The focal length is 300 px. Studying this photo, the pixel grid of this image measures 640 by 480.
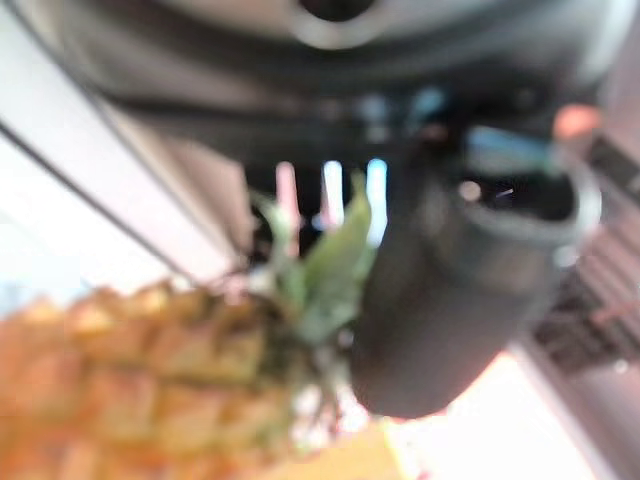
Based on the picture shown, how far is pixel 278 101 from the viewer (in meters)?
0.047

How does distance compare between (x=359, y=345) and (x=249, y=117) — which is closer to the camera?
(x=249, y=117)

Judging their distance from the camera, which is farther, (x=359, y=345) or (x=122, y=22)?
(x=359, y=345)

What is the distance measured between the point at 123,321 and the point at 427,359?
0.077 metres

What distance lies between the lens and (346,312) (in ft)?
0.288

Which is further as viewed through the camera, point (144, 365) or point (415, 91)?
point (144, 365)

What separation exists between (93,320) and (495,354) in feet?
0.316

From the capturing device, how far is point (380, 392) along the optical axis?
3.16 inches

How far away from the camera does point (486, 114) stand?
5.0 cm

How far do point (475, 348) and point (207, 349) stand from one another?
2.49 inches

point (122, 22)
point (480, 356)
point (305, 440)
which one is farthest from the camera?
point (305, 440)

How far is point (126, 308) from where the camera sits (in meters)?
0.082

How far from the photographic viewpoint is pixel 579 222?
1.75 inches

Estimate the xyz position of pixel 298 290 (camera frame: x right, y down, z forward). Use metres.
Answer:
(-0.010, 0.011, 0.088)

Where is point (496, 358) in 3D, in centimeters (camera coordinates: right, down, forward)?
(3.4, 2.2, 6.4)

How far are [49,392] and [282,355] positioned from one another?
0.172 feet

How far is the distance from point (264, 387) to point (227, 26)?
7.6cm

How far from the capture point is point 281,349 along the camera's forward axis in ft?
0.280

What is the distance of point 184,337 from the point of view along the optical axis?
0.256ft

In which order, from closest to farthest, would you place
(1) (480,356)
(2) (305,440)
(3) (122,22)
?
1. (3) (122,22)
2. (1) (480,356)
3. (2) (305,440)

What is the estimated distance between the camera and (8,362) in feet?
0.229

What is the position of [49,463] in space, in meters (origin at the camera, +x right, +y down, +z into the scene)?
(-0.067, 0.050, 0.069)

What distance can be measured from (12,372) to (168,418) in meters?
0.038
